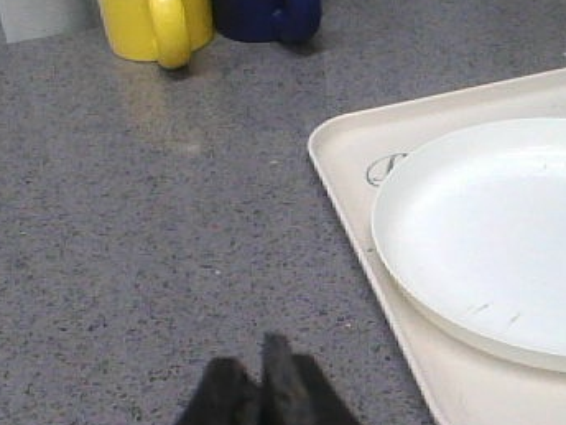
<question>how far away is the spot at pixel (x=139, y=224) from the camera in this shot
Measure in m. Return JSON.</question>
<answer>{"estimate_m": 0.462}</answer>
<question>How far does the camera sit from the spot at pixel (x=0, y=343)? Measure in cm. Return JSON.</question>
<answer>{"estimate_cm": 39.3}</answer>
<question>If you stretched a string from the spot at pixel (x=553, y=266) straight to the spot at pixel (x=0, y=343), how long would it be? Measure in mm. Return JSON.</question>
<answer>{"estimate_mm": 273}</answer>
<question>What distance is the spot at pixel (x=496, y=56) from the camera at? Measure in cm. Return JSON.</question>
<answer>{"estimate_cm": 58.2}</answer>
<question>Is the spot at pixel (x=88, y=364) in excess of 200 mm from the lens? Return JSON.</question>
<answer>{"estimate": true}</answer>
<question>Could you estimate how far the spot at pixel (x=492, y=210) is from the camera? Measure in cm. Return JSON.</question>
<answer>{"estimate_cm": 43.9}</answer>
